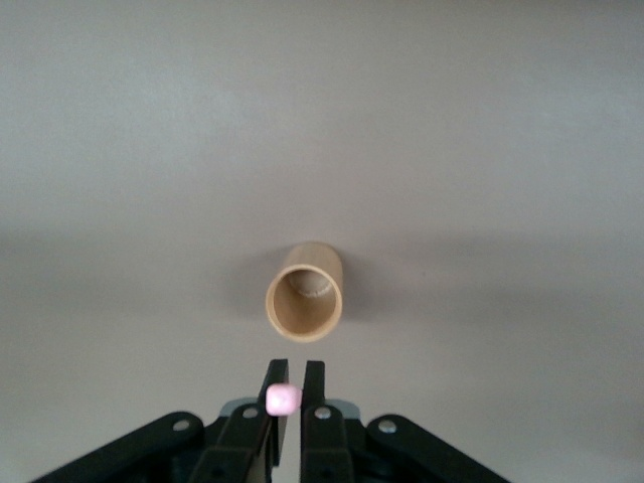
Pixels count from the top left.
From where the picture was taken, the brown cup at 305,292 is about 54 cm away.
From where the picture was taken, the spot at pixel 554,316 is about 53 cm away.
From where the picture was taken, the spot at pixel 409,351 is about 55 cm away.
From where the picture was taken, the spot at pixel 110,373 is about 58 cm away.
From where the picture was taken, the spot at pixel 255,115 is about 49 cm away.
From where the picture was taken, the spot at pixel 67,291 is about 55 cm away.
